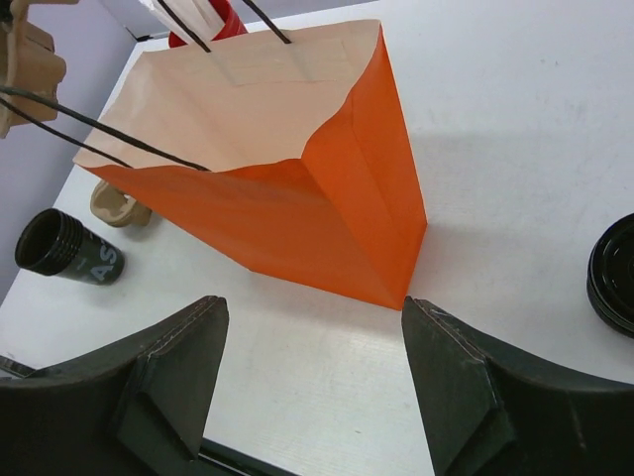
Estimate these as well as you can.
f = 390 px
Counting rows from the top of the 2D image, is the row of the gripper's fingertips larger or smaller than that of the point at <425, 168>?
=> Larger.
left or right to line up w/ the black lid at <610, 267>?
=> Right.
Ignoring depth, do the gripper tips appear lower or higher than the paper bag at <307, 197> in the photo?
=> Lower.
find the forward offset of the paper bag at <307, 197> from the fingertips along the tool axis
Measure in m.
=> 0.089 meters.
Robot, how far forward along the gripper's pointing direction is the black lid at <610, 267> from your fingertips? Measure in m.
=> 0.087 meters.
